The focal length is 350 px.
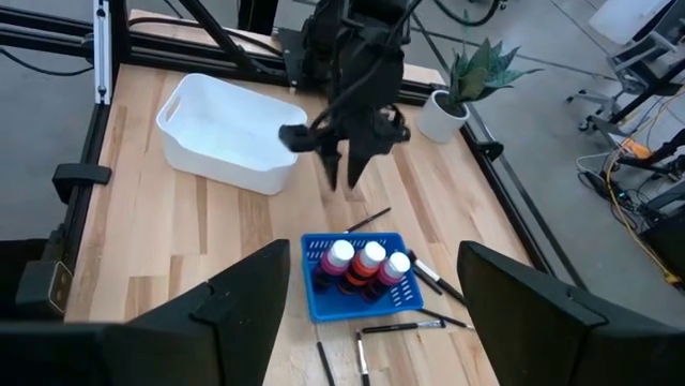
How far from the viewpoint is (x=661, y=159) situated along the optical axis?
120.89 inches

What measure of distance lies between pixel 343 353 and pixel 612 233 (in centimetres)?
273.8

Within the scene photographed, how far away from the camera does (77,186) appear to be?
455 mm

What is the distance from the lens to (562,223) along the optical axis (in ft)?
7.510

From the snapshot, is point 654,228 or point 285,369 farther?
point 654,228

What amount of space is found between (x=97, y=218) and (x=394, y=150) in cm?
52.2

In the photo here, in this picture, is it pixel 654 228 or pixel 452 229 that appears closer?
pixel 452 229

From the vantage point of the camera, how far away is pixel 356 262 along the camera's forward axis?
0.441 m

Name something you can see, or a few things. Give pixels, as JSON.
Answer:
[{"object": "blue rack", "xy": [321, 295]}]

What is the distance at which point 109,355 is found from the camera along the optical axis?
36 mm

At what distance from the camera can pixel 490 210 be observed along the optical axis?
0.714m

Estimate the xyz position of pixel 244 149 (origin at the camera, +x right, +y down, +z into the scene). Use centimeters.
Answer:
(-16.6, -7.7, 58.4)

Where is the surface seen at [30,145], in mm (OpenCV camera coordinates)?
(-1252, -201, 1380)

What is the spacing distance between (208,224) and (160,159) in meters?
0.134

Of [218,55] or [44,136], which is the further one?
[44,136]

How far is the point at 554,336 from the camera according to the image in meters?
0.065

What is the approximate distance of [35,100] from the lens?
59.53 inches

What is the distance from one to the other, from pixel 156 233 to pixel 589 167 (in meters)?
3.331
